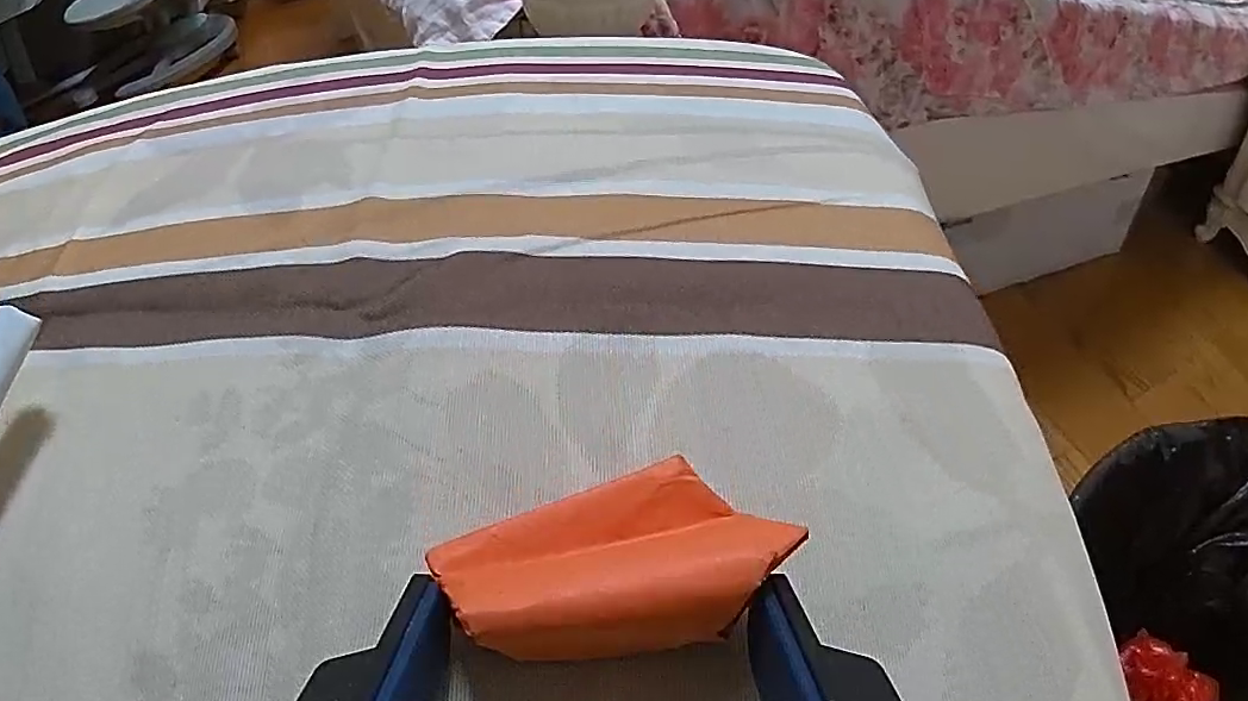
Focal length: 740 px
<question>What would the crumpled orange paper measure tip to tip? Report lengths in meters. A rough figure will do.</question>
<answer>0.05</answer>
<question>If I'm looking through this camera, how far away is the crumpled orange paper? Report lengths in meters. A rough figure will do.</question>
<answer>0.11</answer>
